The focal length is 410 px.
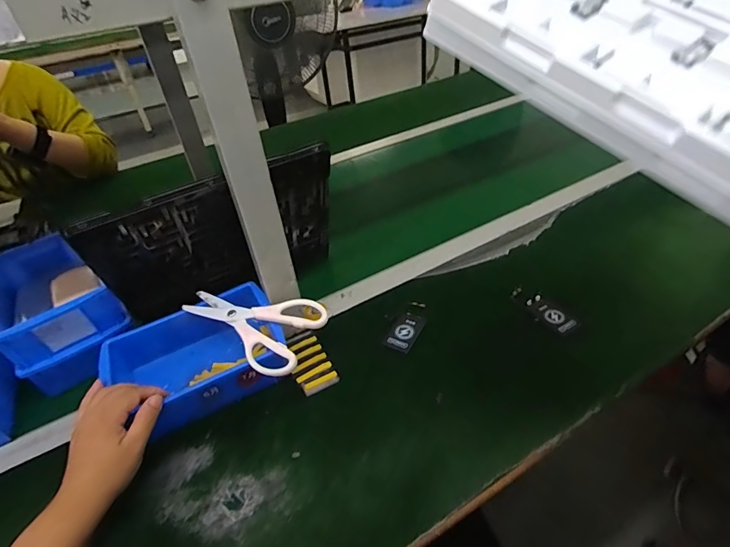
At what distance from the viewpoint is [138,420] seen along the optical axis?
0.41 meters

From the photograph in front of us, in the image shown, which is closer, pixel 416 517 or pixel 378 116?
pixel 416 517

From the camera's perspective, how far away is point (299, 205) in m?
0.56

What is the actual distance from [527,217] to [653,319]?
0.26 meters

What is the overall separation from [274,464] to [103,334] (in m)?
0.29

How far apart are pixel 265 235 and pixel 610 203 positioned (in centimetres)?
59.1

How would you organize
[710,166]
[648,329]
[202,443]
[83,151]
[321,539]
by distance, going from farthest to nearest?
[83,151]
[648,329]
[202,443]
[321,539]
[710,166]

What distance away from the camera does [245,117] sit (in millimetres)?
387

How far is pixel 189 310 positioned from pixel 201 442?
164mm

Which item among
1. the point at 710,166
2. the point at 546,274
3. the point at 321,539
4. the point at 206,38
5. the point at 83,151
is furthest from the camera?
the point at 83,151

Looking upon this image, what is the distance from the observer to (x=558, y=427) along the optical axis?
429 mm

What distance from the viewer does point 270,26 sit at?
1.11 m

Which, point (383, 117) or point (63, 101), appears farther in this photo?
point (383, 117)

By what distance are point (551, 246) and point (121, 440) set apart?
0.62 meters

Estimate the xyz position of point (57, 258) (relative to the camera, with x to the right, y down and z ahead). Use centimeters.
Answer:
(-46.3, -2.3, 62.3)

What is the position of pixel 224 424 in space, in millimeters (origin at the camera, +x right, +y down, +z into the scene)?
(-163, 175, 479)

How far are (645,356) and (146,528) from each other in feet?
1.86

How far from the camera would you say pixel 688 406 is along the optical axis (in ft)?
3.22

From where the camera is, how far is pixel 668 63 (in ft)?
0.66

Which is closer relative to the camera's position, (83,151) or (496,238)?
(496,238)

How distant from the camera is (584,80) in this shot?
184mm

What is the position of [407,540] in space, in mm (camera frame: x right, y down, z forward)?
(38, 238, 369)

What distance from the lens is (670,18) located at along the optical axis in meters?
0.21
